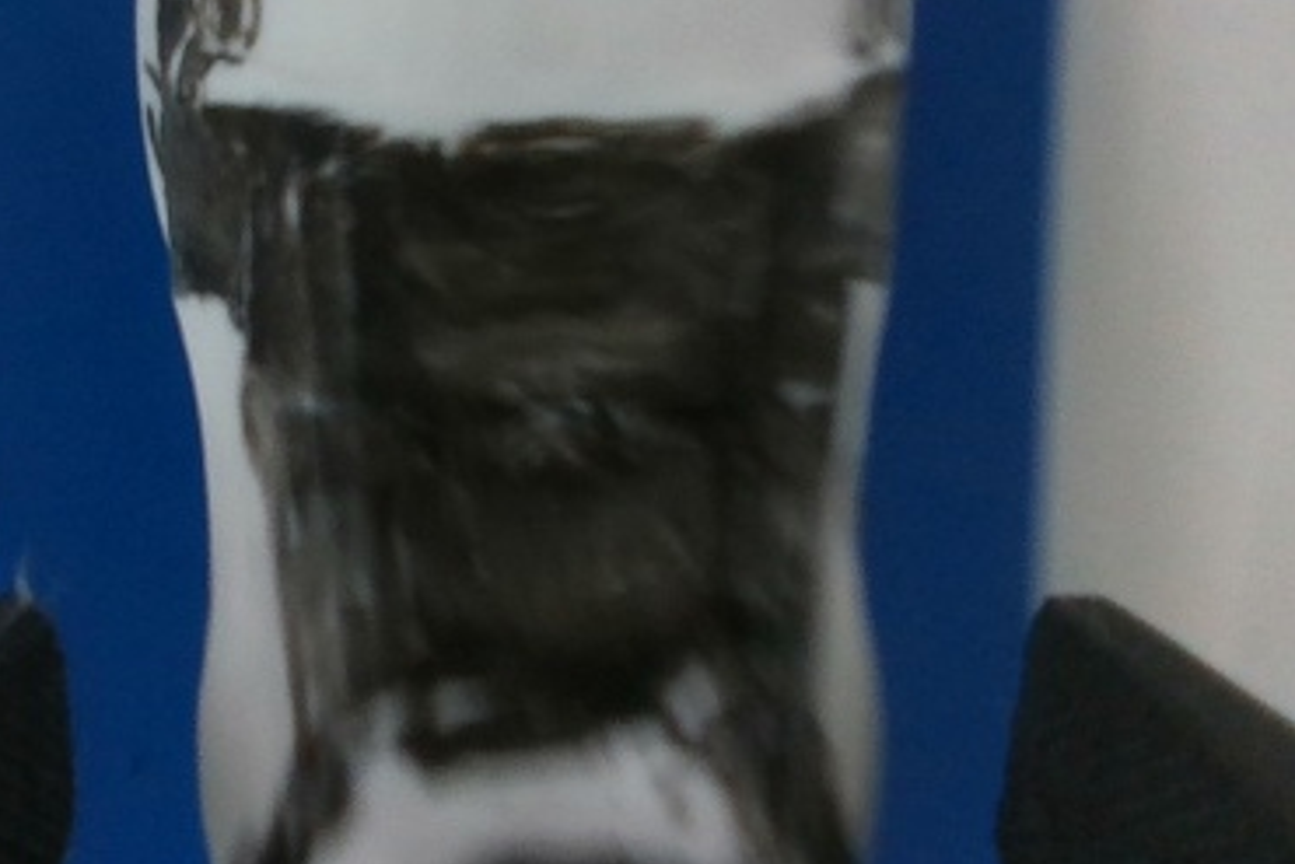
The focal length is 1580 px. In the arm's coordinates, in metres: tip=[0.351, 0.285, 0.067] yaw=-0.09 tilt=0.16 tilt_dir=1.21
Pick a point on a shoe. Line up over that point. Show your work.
Shoe: pixel (530, 78)
Where the gripper would land: (547, 708)
Offset right in the picture ≈ -0.002 m
Offset up in the picture ≈ 0.048 m
Picture right, in the arm's axes = (cos(yaw), sin(yaw)) = (cos(-0.09), sin(-0.09)) = (0.996, -0.090)
Picture up, in the arm's axes = (-sin(yaw), cos(yaw)) = (0.090, 0.996)
Move = offset right * picture right + offset up * picture up = -0.002 * (0.996, -0.090) + 0.048 * (0.090, 0.996) = (0.002, 0.048) m
Target = tip + move = (0.351, 0.285) + (0.002, 0.048) = (0.353, 0.333) m
Length of the move = sqrt(0.002^2 + 0.048^2) = 0.048 m
Lined up already (within 0.02 m)? 0.048 >= 0.02, so no
